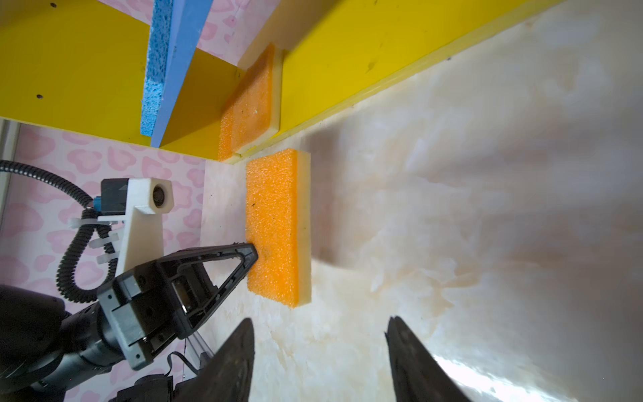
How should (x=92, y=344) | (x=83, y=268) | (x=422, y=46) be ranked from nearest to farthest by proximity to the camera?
1. (x=422, y=46)
2. (x=92, y=344)
3. (x=83, y=268)

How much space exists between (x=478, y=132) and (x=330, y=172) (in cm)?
13.3

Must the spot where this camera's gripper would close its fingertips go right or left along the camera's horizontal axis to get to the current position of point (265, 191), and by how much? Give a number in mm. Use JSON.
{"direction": "left", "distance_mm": 48}

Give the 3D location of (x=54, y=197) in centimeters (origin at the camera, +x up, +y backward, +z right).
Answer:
(1.1, -54.5, -64.5)

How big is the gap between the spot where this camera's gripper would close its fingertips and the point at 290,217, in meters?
0.09

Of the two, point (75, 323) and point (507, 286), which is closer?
point (507, 286)

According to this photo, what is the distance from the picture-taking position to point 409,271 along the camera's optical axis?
0.16m

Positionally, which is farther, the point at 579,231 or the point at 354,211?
the point at 354,211

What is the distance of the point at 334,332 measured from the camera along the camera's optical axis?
0.698ft

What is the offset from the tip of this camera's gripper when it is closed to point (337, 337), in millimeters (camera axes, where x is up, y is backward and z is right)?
(-67, -114, 17)

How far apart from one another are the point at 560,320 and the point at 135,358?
0.840ft

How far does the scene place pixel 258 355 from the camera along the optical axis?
32.3 cm

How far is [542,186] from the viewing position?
111 mm

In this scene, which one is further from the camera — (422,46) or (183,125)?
(183,125)

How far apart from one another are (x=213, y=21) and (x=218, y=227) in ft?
1.62

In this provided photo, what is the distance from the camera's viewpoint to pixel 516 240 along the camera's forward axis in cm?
11.7

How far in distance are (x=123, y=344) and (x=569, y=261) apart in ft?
0.89

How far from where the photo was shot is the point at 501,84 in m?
0.13

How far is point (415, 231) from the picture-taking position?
159 millimetres

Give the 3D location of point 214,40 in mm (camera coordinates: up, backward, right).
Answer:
(424, -630, -296)

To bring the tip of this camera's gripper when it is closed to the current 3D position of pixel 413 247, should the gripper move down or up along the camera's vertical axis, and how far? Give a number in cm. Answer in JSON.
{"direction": "up", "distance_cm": 2.0}

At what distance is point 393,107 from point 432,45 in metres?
0.04

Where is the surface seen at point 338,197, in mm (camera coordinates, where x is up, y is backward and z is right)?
(4, -224, 18)

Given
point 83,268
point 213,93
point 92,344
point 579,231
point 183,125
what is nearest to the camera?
point 579,231

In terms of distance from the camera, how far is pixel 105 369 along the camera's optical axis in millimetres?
197

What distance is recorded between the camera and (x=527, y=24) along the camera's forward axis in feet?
0.40

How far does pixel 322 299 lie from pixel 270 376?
0.496 feet
